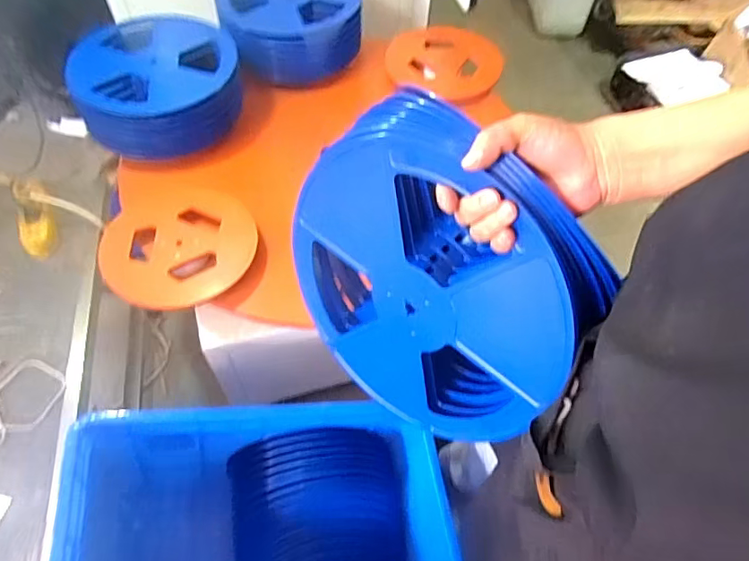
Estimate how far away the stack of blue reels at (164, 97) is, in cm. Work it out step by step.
Opposite edges: (65, 85), (242, 85)
Real size ≈ 37.2 cm
Size in the image = 242 - 65 = 177 px
Focal length ≈ 510 px
Distance from the camera = focal length · real size / size in the image = 510 · 37.2 / 177 = 107.2 cm
